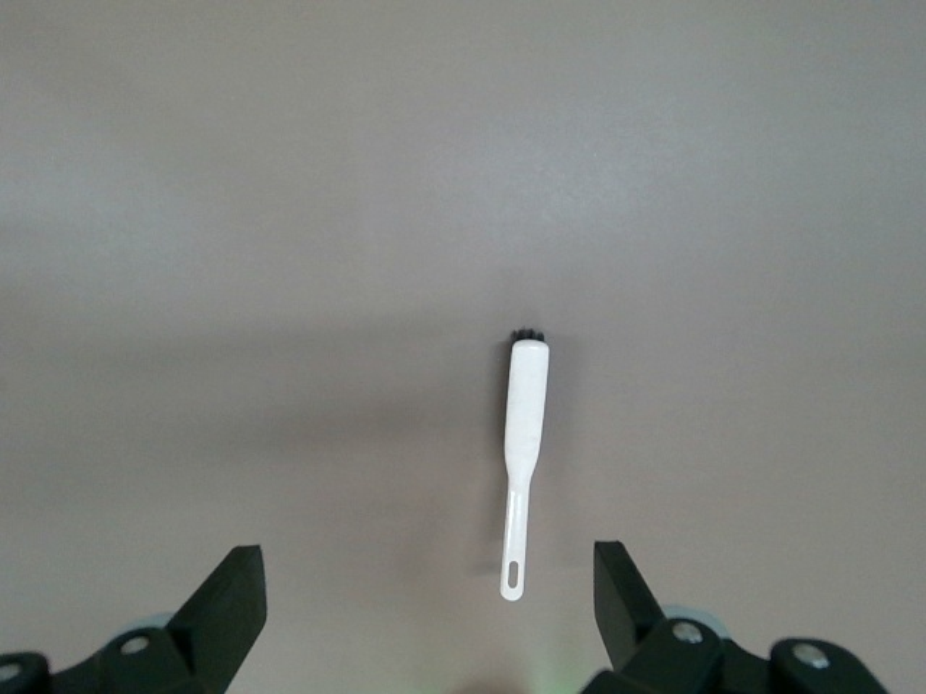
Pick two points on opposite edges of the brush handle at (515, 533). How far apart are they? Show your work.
Physical span ≈ 12.5 cm
Edges: (511, 600), (518, 486)
Span in the image = √((518 - 511)² + (600 - 486)²) = 114 px
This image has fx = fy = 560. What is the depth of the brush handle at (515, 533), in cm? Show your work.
Distance from the camera = focal length × physical span / span in the image = 560 × 12.5 / 114 = 61.4 cm
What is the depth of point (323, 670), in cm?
71.4
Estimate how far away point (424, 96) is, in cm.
57.0
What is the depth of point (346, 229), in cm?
60.0
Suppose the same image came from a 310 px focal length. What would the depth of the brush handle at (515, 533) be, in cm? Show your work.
Distance from the camera = focal length × physical span / span in the image = 310 × 12.5 / 114 = 34.0 cm
